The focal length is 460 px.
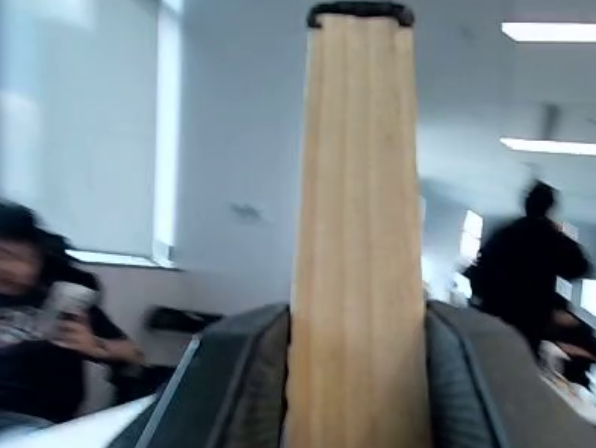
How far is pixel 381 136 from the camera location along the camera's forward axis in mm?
108

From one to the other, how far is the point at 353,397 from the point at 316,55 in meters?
0.083

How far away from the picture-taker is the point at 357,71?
11.7 centimetres

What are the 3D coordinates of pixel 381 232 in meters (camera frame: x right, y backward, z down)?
(0.018, -0.096, 0.002)

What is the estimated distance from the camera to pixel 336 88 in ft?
0.379

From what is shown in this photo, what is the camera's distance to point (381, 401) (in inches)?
3.09

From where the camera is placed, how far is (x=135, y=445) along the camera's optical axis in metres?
0.058

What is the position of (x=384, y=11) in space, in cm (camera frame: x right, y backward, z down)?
(2.2, -12.4, -5.2)

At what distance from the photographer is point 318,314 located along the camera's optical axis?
0.089 m

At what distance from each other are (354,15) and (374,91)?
0.075 ft

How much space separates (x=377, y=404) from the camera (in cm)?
7.8

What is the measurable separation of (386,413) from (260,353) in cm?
2.6

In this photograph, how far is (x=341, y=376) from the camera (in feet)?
0.269

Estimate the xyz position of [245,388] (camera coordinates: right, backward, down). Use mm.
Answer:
(-7, -63, 23)

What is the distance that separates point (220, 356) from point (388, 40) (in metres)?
0.089

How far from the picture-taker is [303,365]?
0.084 metres

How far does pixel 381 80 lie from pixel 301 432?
82mm

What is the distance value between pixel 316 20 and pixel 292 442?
10.1 cm
